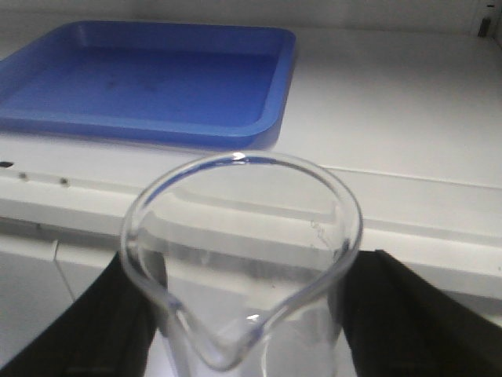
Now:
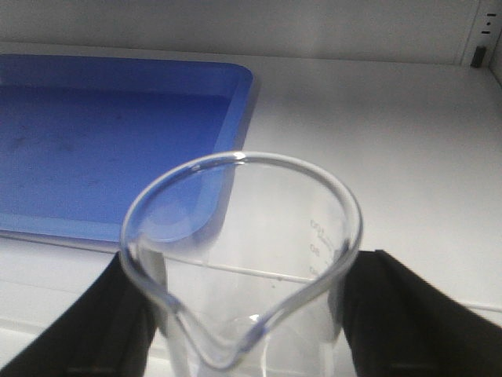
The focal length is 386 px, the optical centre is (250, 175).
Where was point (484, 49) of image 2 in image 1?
[489, 21]
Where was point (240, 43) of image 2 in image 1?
[279, 17]
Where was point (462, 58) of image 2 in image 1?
[470, 29]
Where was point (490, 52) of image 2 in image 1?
[494, 23]
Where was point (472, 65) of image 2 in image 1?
[479, 35]
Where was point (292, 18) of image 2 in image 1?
out of view
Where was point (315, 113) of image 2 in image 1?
[346, 69]
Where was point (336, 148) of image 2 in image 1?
[364, 92]
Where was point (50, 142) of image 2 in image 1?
[135, 85]
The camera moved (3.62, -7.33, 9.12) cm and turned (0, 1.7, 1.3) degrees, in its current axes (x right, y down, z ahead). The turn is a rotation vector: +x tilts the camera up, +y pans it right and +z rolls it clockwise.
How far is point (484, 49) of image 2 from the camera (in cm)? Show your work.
In image 1: (489, 21)
Lens distortion: small
Corrected for the turn = (489, 21) rotated by (0, -1.7, -1.3) degrees = (470, 19)
Shift in y = 19 - 49 = -30 px
Pixels from centre = 19 - 175 = -156 px
Depth = (focal length · move down - pixels from centre · move ahead) / shift = (386 · (-7.33) - (-156) · 9.12) / (-30) = (-2829.38 - (-1422.72)) / (-30) = -1406.66 / (-30) = 46.9 cm
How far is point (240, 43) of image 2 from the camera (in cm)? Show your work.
In image 1: (279, 17)
Lens distortion: small
Corrected for the turn = (279, 17) rotated by (0, -1.7, -1.3) degrees = (264, 17)
Shift in y = 17 - 43 = -26 px
Pixels from centre = 17 - 175 = -158 px
Depth = (focal length · move down - pixels from centre · move ahead) / shift = (386 · (-7.33) - (-158) · 9.12) / (-26) = (-2829.38 - (-1440.96)) / (-26) = -1388.42 / (-26) = 53.4 cm
